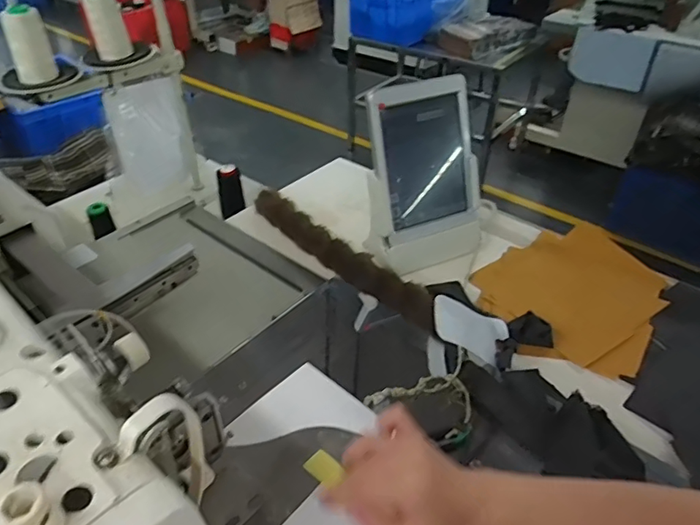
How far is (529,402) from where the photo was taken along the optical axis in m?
0.59

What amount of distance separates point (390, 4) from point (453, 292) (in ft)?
6.49

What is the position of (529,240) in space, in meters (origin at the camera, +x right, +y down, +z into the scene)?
(0.283, -0.034, 0.851)

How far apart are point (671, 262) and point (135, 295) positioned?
2.52 m

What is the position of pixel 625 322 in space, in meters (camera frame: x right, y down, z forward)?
(0.346, 0.075, 0.688)

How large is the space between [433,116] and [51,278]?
0.53 m

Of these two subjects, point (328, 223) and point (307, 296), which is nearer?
point (307, 296)

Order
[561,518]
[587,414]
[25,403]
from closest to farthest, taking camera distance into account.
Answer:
[25,403]
[561,518]
[587,414]

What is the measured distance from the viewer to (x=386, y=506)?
39.7 centimetres

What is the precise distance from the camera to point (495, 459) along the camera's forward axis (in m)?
0.52

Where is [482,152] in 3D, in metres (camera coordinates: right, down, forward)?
(0.631, -0.527, 2.569)

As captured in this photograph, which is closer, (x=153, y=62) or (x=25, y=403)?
(x=25, y=403)

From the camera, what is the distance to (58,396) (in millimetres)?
252

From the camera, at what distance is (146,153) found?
980 mm

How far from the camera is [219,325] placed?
25.81 inches

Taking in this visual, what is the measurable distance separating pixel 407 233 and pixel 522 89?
220.4cm

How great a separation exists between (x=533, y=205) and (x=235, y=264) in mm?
2347

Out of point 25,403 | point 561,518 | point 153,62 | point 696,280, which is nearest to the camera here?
point 25,403

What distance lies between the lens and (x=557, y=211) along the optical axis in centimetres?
272.6

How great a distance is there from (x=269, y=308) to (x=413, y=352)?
0.640 ft

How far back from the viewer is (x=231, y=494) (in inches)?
17.97

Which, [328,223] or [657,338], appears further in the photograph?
[328,223]

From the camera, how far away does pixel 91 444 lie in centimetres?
23.3
